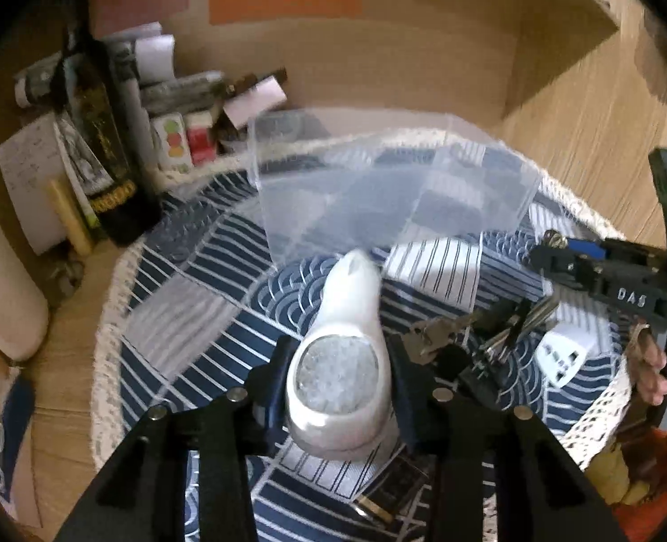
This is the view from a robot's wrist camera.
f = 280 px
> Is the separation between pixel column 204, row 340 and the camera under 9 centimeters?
no
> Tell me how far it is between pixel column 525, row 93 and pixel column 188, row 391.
61.8 centimeters
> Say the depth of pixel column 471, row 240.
23.2 centimeters
